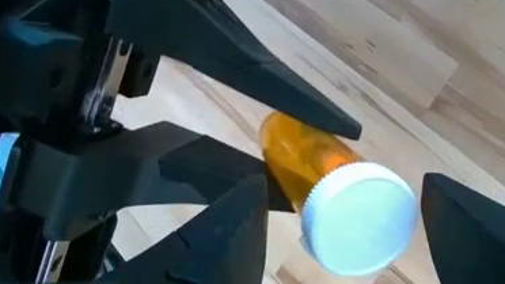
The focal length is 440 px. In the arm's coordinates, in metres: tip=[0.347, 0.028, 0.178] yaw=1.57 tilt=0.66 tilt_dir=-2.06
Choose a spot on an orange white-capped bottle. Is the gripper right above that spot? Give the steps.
Orange white-capped bottle: at (350, 197)
Where the gripper would land: (352, 191)
Error right in the picture ≈ 0.002 m
Error up in the picture ≈ 0.000 m
Picture right, in the arm's axes = (cos(yaw), sin(yaw)) = (cos(1.57), sin(1.57)) = (0.001, 1.000)
Picture up, in the arm's axes = (-sin(yaw), cos(yaw)) = (-1.000, 0.001)
Move = error right × picture right + error up × picture up = 0.002 × (0.001, 1.000) + 0.000 × (-1.000, 0.001) = (0.000, 0.002) m
New position = tip + move = (0.347, 0.028) + (0.000, 0.002) = (0.347, 0.030) m
Length of the move = √(0.000² + 0.002²) = 0.002 m
Lined up (within 0.02 m)? 0.002 < 0.02, so yes
